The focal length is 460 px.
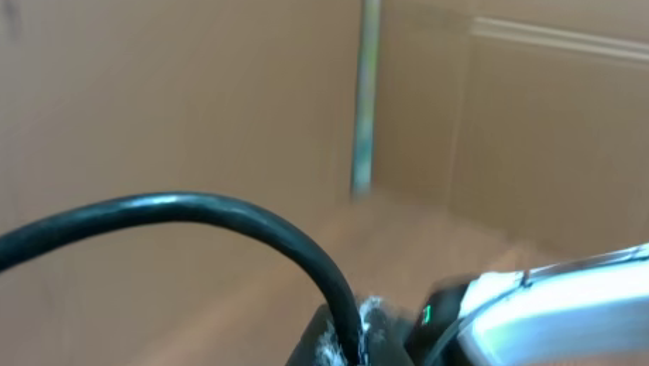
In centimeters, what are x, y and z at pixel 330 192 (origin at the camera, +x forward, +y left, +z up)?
(107.1, -1.7, -2.2)

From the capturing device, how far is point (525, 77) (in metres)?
0.843

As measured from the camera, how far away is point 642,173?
2.569ft

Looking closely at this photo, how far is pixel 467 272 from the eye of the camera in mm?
906

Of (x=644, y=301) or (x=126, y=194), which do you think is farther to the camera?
(x=126, y=194)

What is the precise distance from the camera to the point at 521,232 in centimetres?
98.1

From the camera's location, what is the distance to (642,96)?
0.737m

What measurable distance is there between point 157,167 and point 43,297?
8.33 inches

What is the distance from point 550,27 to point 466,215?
17.73 inches

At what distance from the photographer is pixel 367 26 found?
979 millimetres

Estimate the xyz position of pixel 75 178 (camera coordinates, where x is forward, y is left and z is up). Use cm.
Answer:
(58.3, 30.4, 0.6)

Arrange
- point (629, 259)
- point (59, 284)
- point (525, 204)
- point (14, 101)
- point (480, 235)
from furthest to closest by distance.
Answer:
point (480, 235)
point (525, 204)
point (59, 284)
point (14, 101)
point (629, 259)

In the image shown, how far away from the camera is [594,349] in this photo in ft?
1.049

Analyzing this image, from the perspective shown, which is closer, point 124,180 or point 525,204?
point 124,180

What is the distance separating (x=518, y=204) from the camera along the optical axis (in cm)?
95.8

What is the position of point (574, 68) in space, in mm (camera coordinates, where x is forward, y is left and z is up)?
(784, -451, 206)

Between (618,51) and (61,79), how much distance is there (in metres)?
0.827

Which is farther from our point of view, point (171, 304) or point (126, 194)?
point (171, 304)

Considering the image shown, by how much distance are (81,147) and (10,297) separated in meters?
0.191

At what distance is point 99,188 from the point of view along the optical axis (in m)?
0.612

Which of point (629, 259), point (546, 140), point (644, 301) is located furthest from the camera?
point (546, 140)

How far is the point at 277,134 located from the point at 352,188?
0.342 m

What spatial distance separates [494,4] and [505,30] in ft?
0.170
